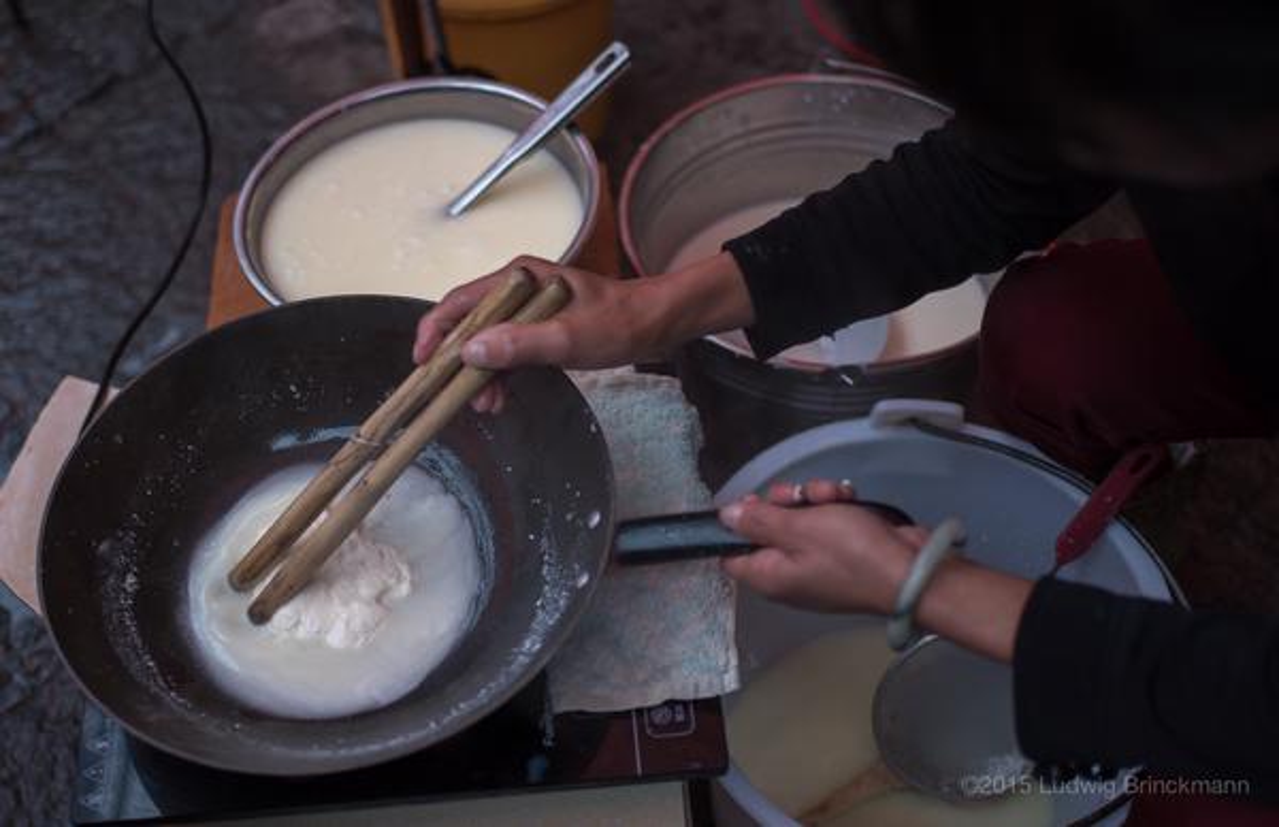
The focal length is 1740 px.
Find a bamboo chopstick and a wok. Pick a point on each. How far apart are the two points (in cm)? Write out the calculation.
Bamboo chopstick: pixel (391, 469), depth ≈ 92.6 cm
Wok: pixel (308, 418), depth ≈ 104.2 cm
Difference in the image plane ≈ 7.1 cm
Depth difference = 104.2 − 92.6 = 11.6 cm
Straight-line distance = √(difference in the image plane² + depth difference²) = √(7.1² + 11.6²) = 13.6 cm
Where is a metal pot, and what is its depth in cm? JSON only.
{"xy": [768, 171], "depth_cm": 149.5}
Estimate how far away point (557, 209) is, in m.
1.215
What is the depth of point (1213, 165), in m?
0.675
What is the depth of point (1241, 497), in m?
1.421
